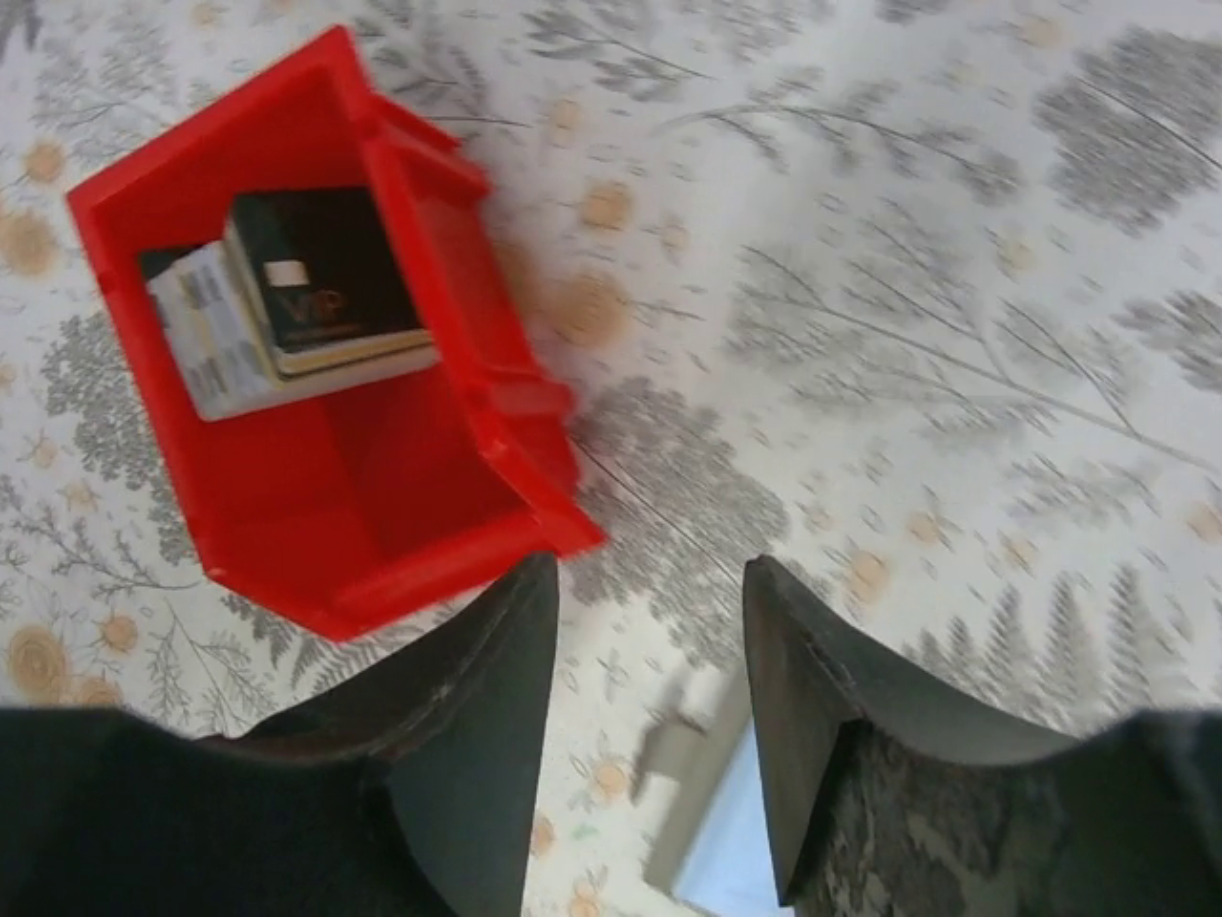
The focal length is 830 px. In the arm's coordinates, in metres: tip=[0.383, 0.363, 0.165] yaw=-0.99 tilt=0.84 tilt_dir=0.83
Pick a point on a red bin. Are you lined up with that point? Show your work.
Red bin: at (373, 495)
Where the gripper would land if it went straight down: (768, 490)
Offset right in the picture ~ -0.164 m
Offset up in the picture ~ -0.005 m
Picture right, in the arm's axes = (cos(yaw), sin(yaw)) = (cos(-0.99), sin(-0.99)) = (0.549, -0.836)
Picture up, in the arm's axes = (-sin(yaw), cos(yaw)) = (0.836, 0.549)
Move = offset right * picture right + offset up * picture up = -0.164 * (0.549, -0.836) + (-0.005) * (0.836, 0.549) = (-0.094, 0.134) m
Goal = tip + move = (0.383, 0.363) + (-0.094, 0.134) = (0.289, 0.497) m
Distance to move = sqrt((-0.094)**2 + 0.134**2) = 0.164 m
Lined up (within 0.02 m)? 0.164 >= 0.02, so no
